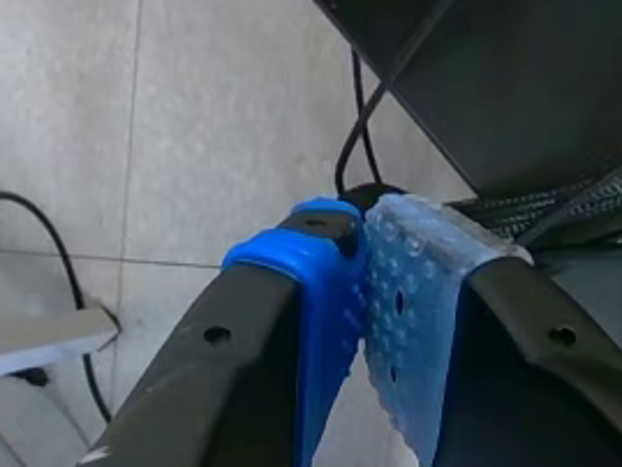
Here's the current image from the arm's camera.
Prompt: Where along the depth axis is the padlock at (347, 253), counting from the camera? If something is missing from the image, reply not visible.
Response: not visible

